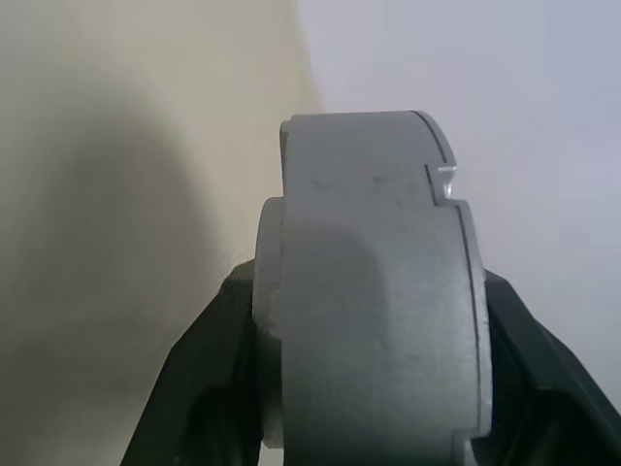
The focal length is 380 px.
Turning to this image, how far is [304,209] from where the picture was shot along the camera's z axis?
0.06m

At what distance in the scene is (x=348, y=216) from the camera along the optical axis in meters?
0.06

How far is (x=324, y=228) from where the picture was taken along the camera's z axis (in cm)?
6.1

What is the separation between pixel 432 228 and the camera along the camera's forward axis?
0.200ft

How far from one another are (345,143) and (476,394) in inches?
1.85

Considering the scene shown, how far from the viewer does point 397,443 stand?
0.181 ft

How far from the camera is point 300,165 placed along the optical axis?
0.07 meters

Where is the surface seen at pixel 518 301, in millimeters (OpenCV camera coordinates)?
(38, 12, 71)

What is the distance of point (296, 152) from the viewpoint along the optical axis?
2.75 inches

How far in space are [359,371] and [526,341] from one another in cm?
2.9

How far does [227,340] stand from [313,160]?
3.4 cm

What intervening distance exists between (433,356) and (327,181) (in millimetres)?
32

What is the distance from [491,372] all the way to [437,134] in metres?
0.04

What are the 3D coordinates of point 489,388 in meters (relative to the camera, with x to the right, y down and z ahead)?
(0.027, 0.023, 0.057)

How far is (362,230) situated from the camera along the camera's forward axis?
6.1 centimetres

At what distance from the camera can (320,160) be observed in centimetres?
6.8

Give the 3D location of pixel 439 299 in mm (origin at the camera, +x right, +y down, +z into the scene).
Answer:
(19, 10, 57)
